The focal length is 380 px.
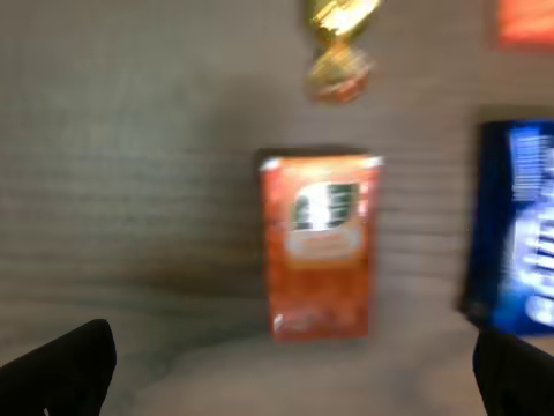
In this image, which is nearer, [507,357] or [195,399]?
[507,357]

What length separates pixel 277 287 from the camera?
0.137 metres

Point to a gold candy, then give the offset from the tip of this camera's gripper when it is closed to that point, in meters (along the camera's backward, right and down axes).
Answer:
(337, 64), offset (-0.038, 0.019, -0.088)

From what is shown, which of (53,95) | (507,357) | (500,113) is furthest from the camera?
(500,113)

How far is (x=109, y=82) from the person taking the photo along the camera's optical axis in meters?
0.128

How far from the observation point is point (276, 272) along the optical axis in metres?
0.136

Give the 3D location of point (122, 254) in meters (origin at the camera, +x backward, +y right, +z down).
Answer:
(-0.136, -0.056, 0.017)

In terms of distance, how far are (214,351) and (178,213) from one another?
2.21 inches

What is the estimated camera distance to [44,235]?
0.433 ft

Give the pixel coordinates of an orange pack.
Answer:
(319,245)

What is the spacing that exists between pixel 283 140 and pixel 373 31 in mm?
52

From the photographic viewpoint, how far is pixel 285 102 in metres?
0.136

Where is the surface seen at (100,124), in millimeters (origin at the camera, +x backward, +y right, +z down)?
(-129, -60, -29)

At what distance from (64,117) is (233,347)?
10.3 centimetres

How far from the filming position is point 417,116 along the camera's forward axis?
14.3 centimetres

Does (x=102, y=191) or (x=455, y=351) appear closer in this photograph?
(x=102, y=191)

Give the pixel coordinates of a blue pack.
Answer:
(544, 225)

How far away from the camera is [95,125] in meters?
0.129

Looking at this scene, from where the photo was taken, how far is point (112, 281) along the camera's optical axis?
0.451ft

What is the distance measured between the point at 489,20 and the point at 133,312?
0.575 ft
